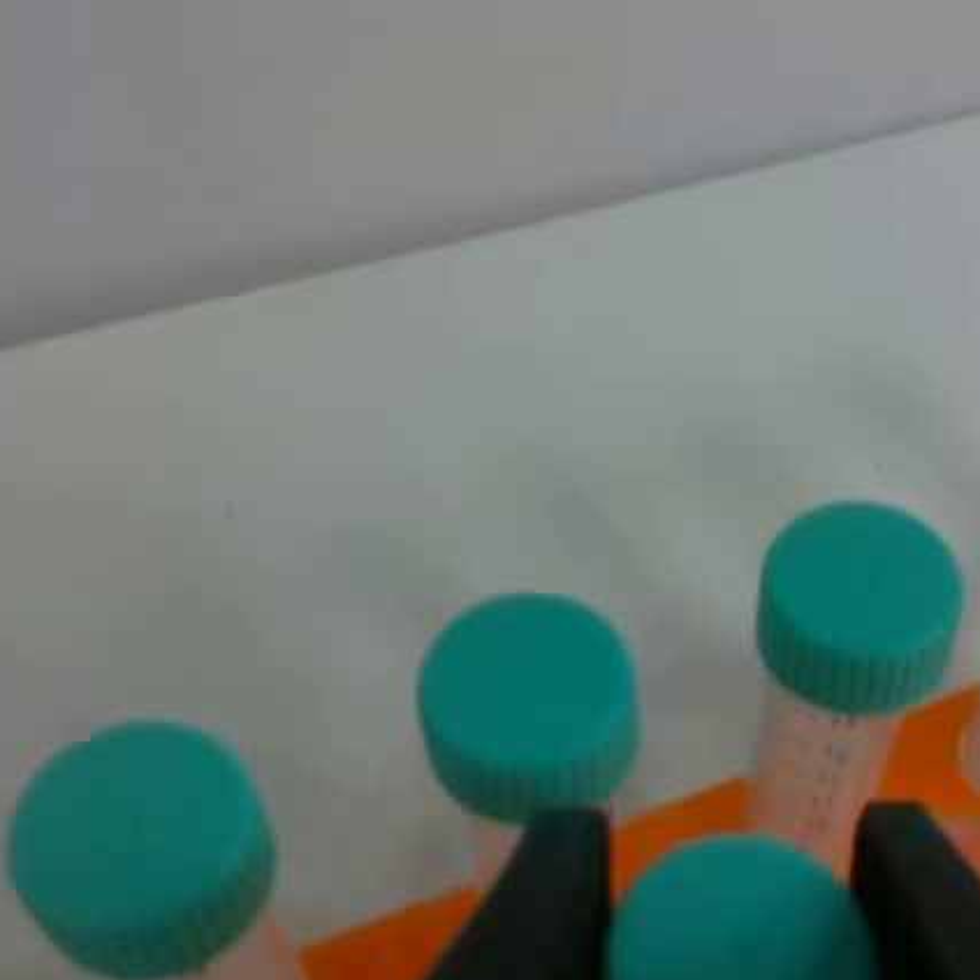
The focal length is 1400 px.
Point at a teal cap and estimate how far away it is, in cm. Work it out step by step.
Pixel: (140, 835)
Opposite edges: (87, 742), (198, 964)
Span in the image = √((198 − 87)² + (964 − 742)²) = 248 px
Physical span ≈ 2.2 cm
Depth = focal length × physical span ÷ span in the image = 1400 × 2.2 ÷ 248 = 12.4 cm
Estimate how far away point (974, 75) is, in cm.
35.2
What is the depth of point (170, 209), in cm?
29.1
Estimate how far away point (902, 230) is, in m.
0.341
